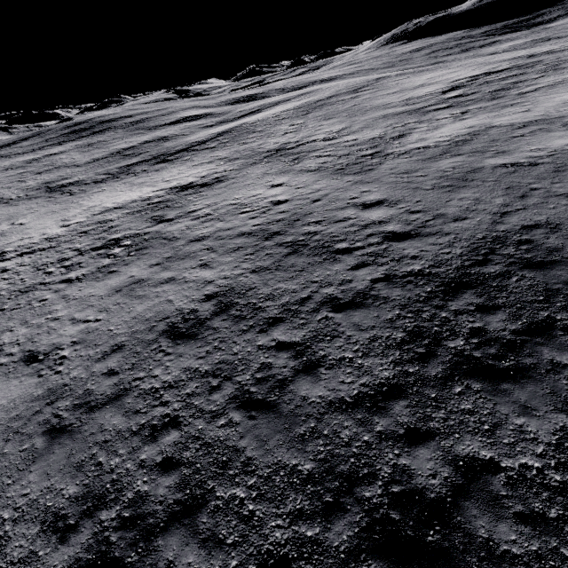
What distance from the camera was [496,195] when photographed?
11.4 metres

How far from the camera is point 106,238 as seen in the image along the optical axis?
769 inches

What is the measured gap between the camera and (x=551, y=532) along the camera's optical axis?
4.73 m

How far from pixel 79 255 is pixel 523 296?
2230 cm

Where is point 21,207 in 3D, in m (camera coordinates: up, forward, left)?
(8.65, 32.00, 29.55)

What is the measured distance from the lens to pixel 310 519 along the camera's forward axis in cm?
560

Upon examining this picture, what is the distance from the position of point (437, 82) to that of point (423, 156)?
23.7 meters

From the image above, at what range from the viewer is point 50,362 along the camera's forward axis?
10.5 meters

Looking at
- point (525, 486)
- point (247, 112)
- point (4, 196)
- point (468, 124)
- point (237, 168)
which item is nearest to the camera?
point (525, 486)

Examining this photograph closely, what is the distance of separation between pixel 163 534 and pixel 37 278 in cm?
1705

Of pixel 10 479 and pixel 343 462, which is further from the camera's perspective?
pixel 10 479

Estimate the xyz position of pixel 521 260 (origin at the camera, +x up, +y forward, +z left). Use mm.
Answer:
(724, 8742, -7308)

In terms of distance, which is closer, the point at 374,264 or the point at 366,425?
the point at 366,425

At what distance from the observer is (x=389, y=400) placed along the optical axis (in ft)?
22.3

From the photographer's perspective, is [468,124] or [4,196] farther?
[4,196]

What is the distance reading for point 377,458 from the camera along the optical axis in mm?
6051

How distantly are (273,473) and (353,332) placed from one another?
165 inches

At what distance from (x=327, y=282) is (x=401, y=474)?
20.0ft

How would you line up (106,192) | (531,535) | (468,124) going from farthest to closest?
(106,192) → (468,124) → (531,535)

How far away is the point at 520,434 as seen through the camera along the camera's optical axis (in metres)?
5.75

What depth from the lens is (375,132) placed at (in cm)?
2217

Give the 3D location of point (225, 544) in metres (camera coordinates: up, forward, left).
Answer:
(-5.12, 5.58, 1.14)

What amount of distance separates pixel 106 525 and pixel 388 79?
55835 millimetres
